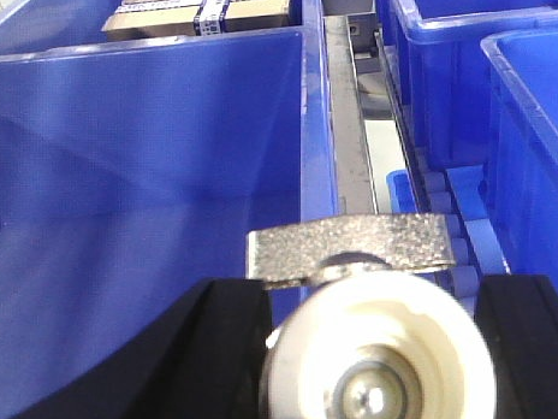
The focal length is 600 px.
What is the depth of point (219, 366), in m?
0.087
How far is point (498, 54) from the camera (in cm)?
49.2
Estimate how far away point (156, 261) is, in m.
0.528
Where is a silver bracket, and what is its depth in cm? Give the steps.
Pixel: (319, 252)
Edges: (247, 260), (447, 236)
Span in the image = sqrt((447 - 247)^2 + (260 - 236)^2) = 201 px
Actual span: about 4.1 cm
Distance = focal length * actual span / span in the image = 600 * 4.1 / 201 = 12.2 cm
